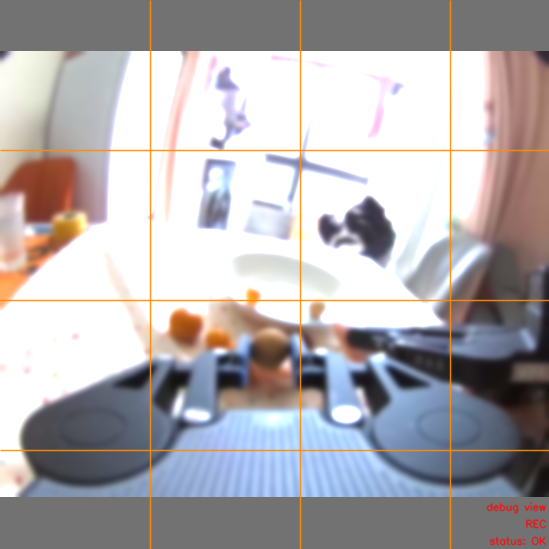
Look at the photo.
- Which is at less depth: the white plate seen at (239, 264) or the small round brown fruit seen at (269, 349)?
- the small round brown fruit
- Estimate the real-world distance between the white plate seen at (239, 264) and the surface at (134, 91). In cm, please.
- about 91.8 cm
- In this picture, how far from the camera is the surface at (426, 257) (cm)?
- about 118.8 cm
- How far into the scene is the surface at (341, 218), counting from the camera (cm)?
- about 131.4 cm
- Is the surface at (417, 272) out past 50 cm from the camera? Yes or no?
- yes
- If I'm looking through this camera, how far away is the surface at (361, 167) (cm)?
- about 252.5 cm
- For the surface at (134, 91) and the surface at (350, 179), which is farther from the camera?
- the surface at (350, 179)
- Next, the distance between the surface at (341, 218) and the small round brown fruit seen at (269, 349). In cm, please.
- about 129.3 cm
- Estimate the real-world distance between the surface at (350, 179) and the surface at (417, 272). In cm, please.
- about 175.4 cm
